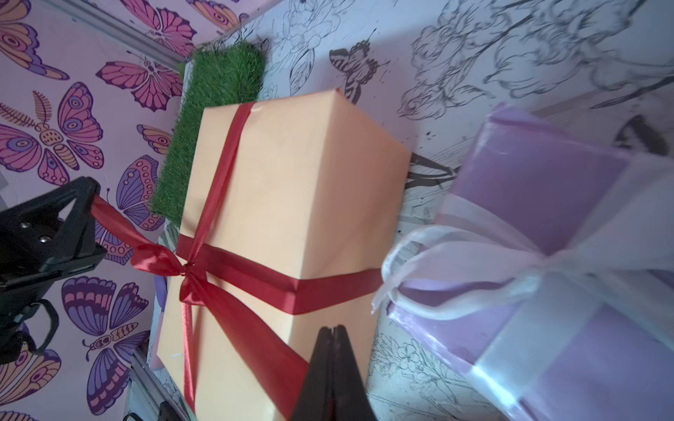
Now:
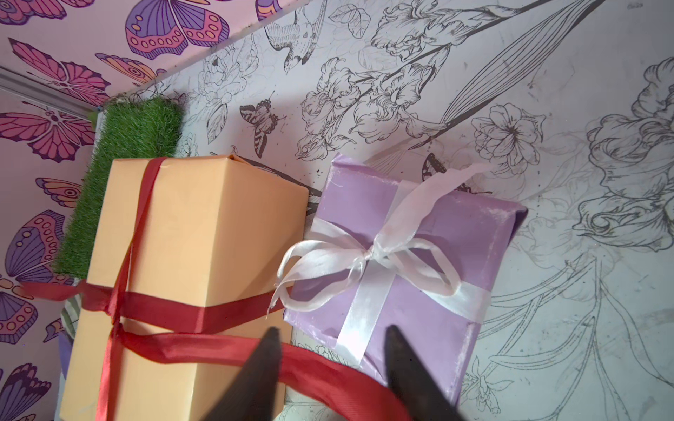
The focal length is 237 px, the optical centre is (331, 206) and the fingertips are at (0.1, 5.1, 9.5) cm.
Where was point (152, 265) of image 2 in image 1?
[239, 220]
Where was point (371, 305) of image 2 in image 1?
[543, 337]
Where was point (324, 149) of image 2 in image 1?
[440, 104]
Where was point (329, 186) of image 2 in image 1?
[482, 153]
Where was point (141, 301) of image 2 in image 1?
[226, 259]
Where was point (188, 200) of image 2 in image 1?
[283, 147]
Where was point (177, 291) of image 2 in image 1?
[266, 254]
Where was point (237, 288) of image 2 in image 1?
[333, 261]
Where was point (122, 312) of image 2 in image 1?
[206, 267]
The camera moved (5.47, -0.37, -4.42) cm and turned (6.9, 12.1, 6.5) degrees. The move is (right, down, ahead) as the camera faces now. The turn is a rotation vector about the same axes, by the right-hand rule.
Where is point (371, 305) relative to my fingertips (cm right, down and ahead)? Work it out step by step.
Same point in image 1: (543, 337)
Lens distortion: small
Without the rotation = (543, 337) rotated by (-6.9, -12.1, -6.5) degrees = (489, 332)
Parallax in x = 489 - 371 = 118 px
Pixels from centre = 489 - 331 = 158 px
Depth = (focal length * move right - pixels from centre * move ahead) / parallax = (237 * 5.47 - 158 * (-4.42)) / 118 = (1296.39 - (-698.36)) / 118 = 1994.75 / 118 = 16.9 cm
Right of the camera: about 2.9 cm
Down from the camera: about 6.6 cm
Offset = (right, down, depth) - fingertips = (2.9, 6.6, 16.9) - (0.1, 5.1, 9.5) = (2.8, 1.5, 7.4) cm
Between the fingers? no
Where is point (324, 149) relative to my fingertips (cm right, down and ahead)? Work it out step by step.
Same point in image 1: (440, 104)
Lens distortion: small
Without the rotation = (440, 104) rotated by (-6.9, -12.1, -6.5) degrees = (372, 134)
Parallax in x = 372 - 324 = 48 px
Pixels from centre = 372 - 331 = 41 px
Depth = (focal length * move right - pixels from centre * move ahead) / parallax = (237 * 5.47 - 41 * (-4.42)) / 48 = (1296.39 - (-181.22)) / 48 = 1477.61 / 48 = 30.8 cm
Right of the camera: about -0.9 cm
Down from the camera: about -6.9 cm
Offset = (right, down, depth) - fingertips = (-0.9, -6.9, 30.8) - (0.1, 5.1, 9.5) = (-1.0, -12.0, 21.3) cm
Between the fingers? no
